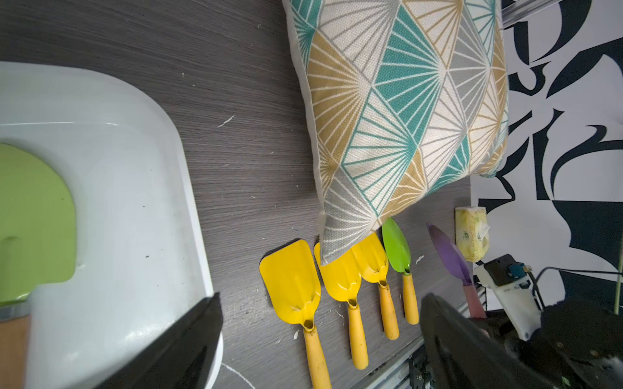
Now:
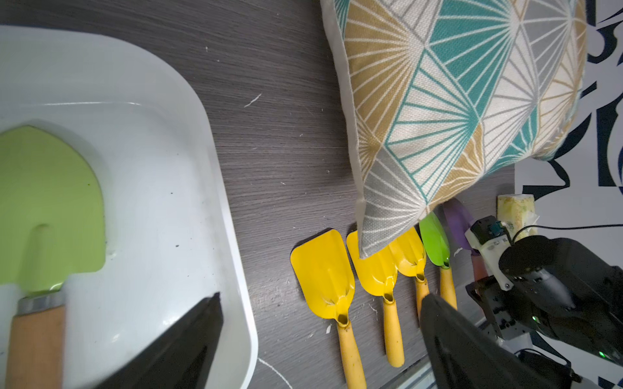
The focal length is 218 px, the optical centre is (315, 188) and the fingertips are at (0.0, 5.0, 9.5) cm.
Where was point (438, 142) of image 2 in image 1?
[384, 164]
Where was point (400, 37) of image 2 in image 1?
[351, 77]
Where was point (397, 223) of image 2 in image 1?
[352, 233]
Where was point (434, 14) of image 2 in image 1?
[378, 60]
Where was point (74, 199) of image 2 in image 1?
[46, 212]
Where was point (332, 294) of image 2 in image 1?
[299, 300]
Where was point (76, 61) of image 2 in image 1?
[56, 90]
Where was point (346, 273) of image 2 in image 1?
[312, 280]
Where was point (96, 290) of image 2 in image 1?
[62, 301]
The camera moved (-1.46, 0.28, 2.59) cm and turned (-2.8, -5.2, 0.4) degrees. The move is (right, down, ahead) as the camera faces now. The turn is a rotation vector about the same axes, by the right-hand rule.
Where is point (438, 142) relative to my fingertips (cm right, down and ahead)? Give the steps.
In image 1: (384, 164)
Lens distortion: small
Corrected for the turn = (384, 164) rotated by (2.8, 5.2, -0.4) degrees = (407, 152)
Shift in x = 407 - 438 = -31 px
Pixels from centre = 407 - 315 = 92 px
Depth = (focal length * move right - pixels from centre * move ahead) / shift = (218 * (-1.46) - 92 * 2.59) / (-31) = (-318.28 - 238.28) / (-31) = -556.56 / (-31) = 18.0 cm
Right of the camera ~ 10.2 cm
Down from the camera ~ -3.5 cm
From the fingertips = (right, down, depth) - fingertips = (10.2, -3.5, 18.0) - (0.0, 5.0, 9.5) = (10.2, -8.5, 8.5) cm
Would the fingertips close on that exact spot? no
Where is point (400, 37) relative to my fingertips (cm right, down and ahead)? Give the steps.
In image 1: (351, 77)
Lens distortion: small
Corrected for the turn = (351, 77) rotated by (2.8, 5.2, -0.4) degrees = (372, 61)
Shift in x = 372 - 400 = -28 px
Pixels from centre = 372 - 315 = 57 px
Depth = (focal length * move right - pixels from centre * move ahead) / shift = (218 * (-1.46) - 57 * 2.59) / (-28) = (-318.28 - 147.63) / (-28) = -465.91 / (-28) = 16.6 cm
Right of the camera ~ 6.4 cm
Down from the camera ~ -10.8 cm
From the fingertips = (right, down, depth) - fingertips = (6.4, -10.8, 16.6) - (0.0, 5.0, 9.5) = (6.4, -15.8, 7.1) cm
Would the fingertips close on that exact spot? no
